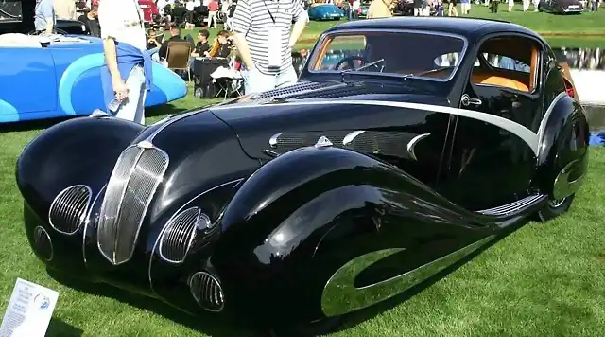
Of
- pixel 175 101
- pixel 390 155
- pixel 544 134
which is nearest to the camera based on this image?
pixel 390 155

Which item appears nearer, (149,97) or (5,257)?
(5,257)

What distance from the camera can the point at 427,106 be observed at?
412 cm

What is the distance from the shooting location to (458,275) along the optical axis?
4223 millimetres

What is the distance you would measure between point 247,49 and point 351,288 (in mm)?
3169

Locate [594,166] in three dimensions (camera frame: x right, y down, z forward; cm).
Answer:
(312, -3, 710)

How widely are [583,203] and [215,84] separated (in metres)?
7.52

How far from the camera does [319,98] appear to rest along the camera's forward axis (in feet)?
13.2

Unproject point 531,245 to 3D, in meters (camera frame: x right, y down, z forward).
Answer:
(1.65, 0.56, 4.79)

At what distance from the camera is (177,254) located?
3.11 meters

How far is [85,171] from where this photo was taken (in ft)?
11.9

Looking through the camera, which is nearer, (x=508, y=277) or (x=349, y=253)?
(x=349, y=253)

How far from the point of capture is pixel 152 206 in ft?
10.7

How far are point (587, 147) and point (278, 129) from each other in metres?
3.03

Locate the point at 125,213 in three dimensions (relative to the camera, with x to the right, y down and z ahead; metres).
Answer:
(-0.88, 0.22, 3.29)

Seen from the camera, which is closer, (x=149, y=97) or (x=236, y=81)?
(x=149, y=97)

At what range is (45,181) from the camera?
11.8 feet

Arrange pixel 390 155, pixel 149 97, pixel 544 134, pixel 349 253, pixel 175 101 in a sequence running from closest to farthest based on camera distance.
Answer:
1. pixel 349 253
2. pixel 390 155
3. pixel 544 134
4. pixel 149 97
5. pixel 175 101

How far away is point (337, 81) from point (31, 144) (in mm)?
2008

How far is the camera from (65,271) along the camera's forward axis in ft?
11.6

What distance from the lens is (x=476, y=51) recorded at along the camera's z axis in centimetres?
445

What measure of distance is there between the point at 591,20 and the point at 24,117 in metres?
32.5

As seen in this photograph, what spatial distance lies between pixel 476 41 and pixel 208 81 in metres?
8.02
